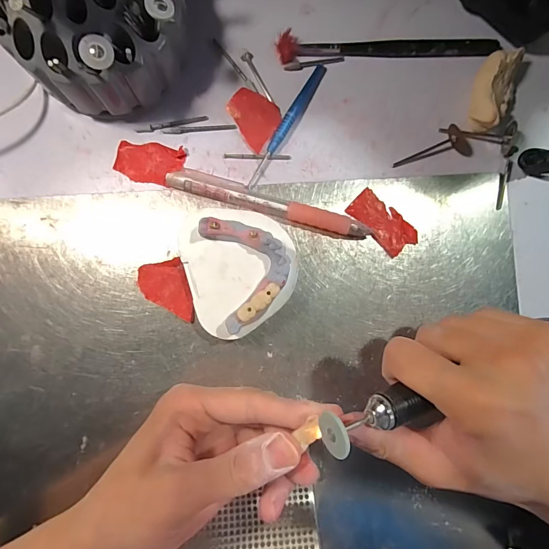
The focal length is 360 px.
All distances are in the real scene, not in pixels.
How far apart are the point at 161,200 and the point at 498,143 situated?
9.21 inches

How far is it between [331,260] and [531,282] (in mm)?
138

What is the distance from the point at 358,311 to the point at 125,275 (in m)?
0.153

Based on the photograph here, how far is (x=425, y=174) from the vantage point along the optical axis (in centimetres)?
24.6

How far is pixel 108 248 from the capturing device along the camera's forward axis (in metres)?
0.231

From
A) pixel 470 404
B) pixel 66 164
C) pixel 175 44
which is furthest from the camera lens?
pixel 66 164

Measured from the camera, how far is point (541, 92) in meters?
0.251

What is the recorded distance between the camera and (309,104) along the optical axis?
0.245 metres

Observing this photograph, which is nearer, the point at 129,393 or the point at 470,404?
the point at 470,404

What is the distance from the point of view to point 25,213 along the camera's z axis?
232mm

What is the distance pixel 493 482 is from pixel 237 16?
1.014ft

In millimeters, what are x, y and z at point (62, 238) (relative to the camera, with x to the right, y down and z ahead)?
(-136, -23, 231)

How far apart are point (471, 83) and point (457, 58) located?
0.019m

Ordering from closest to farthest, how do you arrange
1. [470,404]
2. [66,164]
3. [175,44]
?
[470,404]
[175,44]
[66,164]

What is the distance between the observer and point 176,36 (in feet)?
0.685

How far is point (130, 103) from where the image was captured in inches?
8.73

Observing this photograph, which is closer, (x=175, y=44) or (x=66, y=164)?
(x=175, y=44)

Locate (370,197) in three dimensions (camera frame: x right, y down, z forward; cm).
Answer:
(6.4, -5.1, 24.0)

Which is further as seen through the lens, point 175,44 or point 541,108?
point 541,108

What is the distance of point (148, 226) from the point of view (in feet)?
0.761

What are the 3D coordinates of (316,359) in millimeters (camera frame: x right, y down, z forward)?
(27, 55, 233)

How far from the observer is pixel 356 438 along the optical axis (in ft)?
0.551

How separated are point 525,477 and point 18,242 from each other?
0.307 metres
